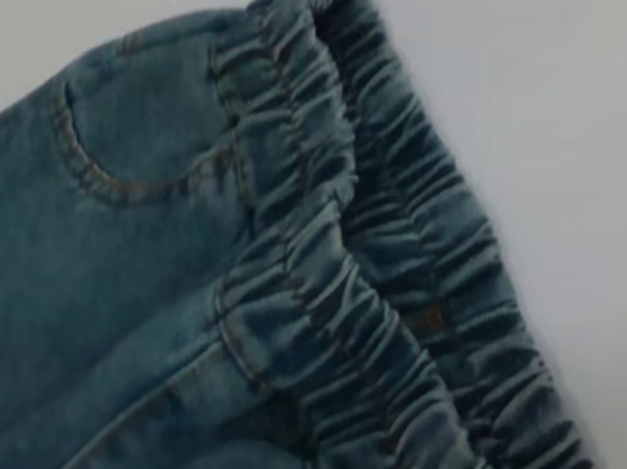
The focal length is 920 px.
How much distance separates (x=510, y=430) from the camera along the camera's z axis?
0.224 m

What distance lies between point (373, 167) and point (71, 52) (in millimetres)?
171

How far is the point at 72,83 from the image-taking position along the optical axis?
0.346m

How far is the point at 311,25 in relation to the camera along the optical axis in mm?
269

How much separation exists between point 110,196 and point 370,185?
104mm

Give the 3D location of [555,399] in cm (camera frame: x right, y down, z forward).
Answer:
(5.7, 3.9, 22.2)

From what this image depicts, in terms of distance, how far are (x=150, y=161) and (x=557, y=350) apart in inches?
6.01

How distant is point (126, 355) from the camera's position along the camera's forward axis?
0.274 meters

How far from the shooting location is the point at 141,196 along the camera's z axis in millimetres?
311

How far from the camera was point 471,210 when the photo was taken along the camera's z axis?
0.812 feet

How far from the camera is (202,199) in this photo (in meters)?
0.292

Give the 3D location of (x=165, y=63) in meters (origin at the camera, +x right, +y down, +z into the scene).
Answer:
(-0.050, -0.058, 0.313)

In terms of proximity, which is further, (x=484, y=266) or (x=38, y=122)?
(x=38, y=122)

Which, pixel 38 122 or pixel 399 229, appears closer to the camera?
pixel 399 229

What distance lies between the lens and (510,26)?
264mm

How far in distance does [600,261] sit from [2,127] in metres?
0.241

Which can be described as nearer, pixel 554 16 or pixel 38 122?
pixel 554 16

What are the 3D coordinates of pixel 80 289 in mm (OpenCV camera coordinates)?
(-80, 19, 316)

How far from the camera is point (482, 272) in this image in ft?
0.788

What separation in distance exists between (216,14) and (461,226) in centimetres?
12.1

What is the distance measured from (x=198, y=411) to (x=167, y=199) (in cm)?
7.7
